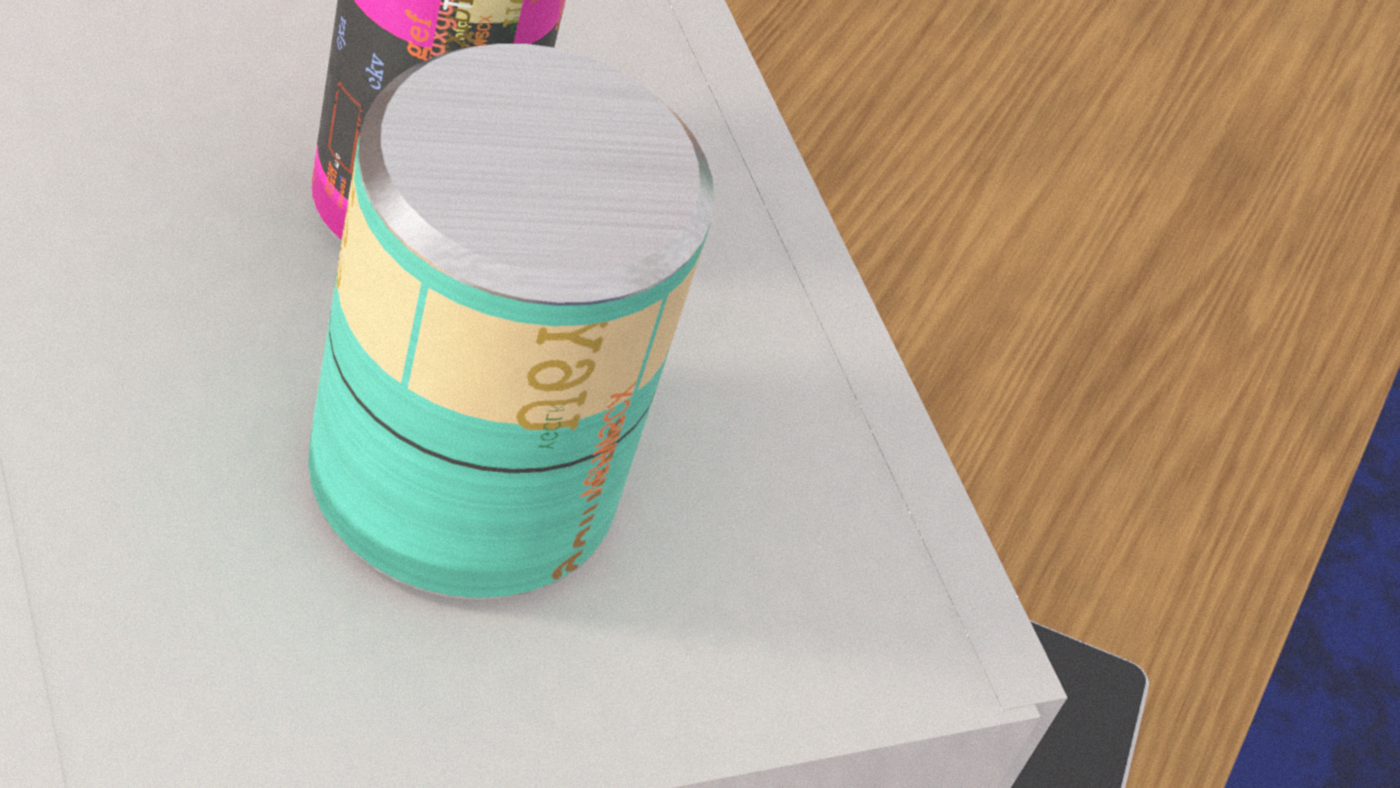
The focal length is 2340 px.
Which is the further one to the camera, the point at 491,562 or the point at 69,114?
the point at 69,114

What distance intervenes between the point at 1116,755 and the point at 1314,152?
445mm

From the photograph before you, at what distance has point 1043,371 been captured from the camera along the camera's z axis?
112.3cm

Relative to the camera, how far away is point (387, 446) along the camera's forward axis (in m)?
0.50

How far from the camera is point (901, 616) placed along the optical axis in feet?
1.84

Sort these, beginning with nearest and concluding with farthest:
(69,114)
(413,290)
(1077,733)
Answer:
(413,290) < (69,114) < (1077,733)

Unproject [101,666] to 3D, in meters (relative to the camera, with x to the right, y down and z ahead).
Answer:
(-0.129, 0.059, 0.504)

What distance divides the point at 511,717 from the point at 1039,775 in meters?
0.48

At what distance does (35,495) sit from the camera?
529mm

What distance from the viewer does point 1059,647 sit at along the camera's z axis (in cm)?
100.6

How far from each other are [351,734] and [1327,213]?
0.86 meters

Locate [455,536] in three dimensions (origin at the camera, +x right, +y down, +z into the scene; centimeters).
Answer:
(-5.4, 3.1, 51.4)

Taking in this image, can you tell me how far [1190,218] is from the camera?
1.22 meters

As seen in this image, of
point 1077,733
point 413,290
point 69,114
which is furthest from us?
point 1077,733

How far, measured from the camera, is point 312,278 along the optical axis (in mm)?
589

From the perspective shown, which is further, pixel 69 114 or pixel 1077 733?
pixel 1077 733

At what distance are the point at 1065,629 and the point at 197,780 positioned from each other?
0.59 metres

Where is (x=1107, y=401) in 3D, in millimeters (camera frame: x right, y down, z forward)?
(195, 4, 1120)

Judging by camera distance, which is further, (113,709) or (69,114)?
(69,114)

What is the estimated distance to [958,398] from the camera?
1099 mm

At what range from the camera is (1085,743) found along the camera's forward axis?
976 mm

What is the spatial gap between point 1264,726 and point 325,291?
1.72m

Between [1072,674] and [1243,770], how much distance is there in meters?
1.19
